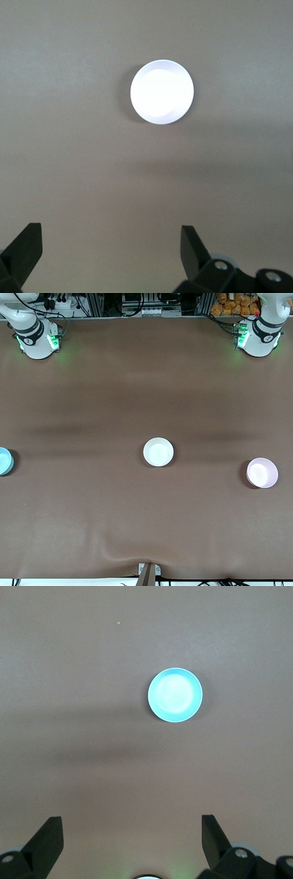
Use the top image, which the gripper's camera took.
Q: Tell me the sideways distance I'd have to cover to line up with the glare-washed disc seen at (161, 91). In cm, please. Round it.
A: right 8 cm
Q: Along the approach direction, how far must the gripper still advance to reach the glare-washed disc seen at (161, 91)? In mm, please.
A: ~341 mm
